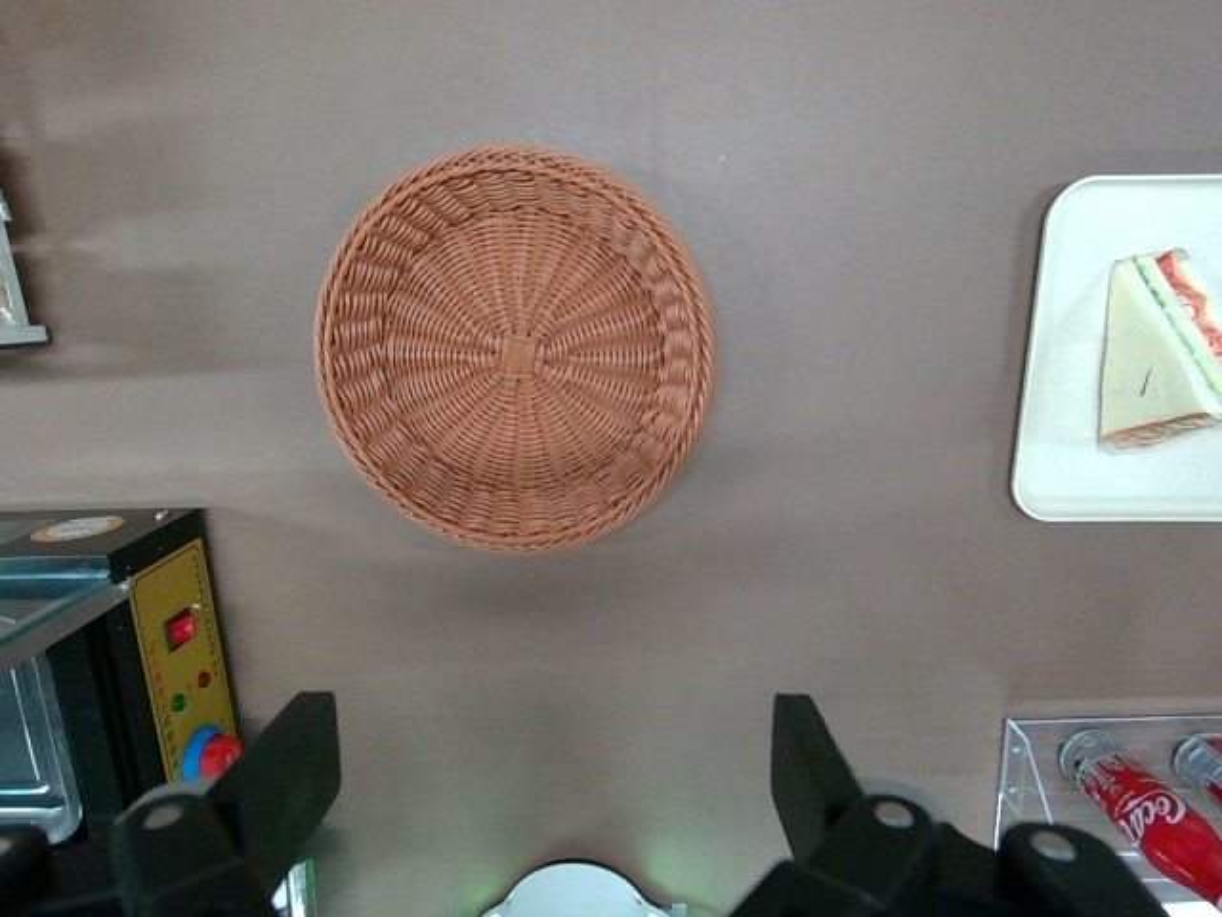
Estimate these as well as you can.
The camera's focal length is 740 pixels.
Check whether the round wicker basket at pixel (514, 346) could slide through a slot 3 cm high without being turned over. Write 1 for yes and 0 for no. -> 0
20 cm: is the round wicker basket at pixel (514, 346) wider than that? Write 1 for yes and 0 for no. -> 1
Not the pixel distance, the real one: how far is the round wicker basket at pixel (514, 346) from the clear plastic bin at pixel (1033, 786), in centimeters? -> Approximately 60.7 cm
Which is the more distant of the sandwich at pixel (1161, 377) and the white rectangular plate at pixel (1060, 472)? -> The white rectangular plate
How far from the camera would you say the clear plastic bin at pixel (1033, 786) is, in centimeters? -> Approximately 67.1 cm
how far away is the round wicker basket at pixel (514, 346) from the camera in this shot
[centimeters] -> Approximately 57.7 cm
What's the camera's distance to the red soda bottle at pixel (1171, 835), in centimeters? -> Approximately 55.3 cm
